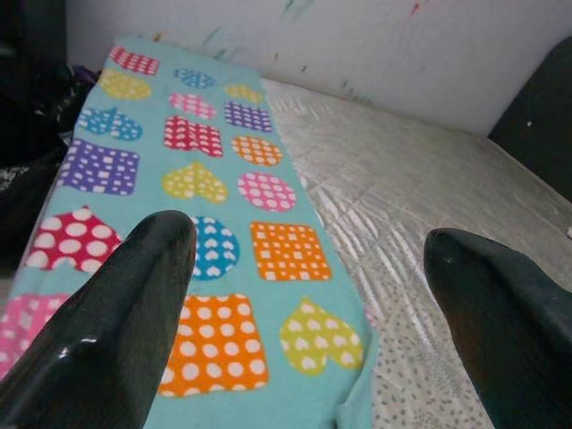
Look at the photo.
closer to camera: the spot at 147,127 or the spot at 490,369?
spot at 490,369
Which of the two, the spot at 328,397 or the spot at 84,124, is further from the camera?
spot at 84,124
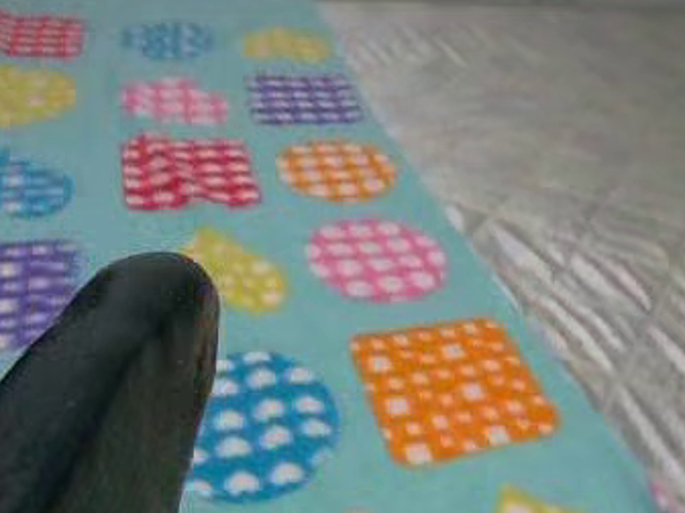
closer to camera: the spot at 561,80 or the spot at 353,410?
spot at 353,410
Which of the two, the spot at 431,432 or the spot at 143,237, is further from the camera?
spot at 143,237
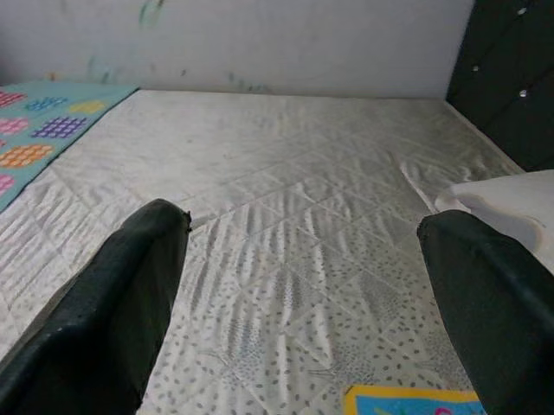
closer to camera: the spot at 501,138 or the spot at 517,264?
spot at 517,264
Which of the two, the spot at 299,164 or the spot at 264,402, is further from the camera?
spot at 299,164
